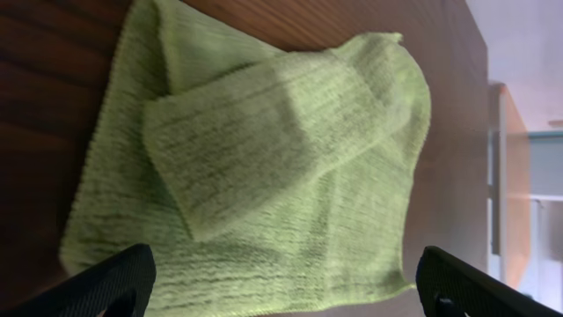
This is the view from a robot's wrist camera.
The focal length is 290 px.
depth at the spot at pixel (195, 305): 12.6 centimeters
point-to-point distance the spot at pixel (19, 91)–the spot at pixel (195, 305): 10.4 centimeters
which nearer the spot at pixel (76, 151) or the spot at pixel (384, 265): the spot at pixel (76, 151)
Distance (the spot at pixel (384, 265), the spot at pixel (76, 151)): 27.8 centimeters
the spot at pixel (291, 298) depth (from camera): 17.5 centimeters
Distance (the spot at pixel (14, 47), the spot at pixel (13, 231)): 5.9 centimeters
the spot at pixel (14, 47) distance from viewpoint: 9.0 centimeters
